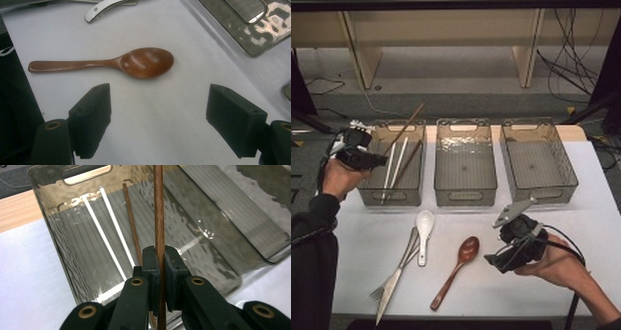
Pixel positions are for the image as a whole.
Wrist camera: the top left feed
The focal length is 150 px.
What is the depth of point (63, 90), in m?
0.187
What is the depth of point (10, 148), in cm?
19.8
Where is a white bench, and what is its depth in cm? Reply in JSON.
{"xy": [205, 62], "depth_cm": 20.0}
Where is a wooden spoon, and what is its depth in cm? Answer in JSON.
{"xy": [144, 62], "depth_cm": 17.8}
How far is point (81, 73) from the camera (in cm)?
19.4
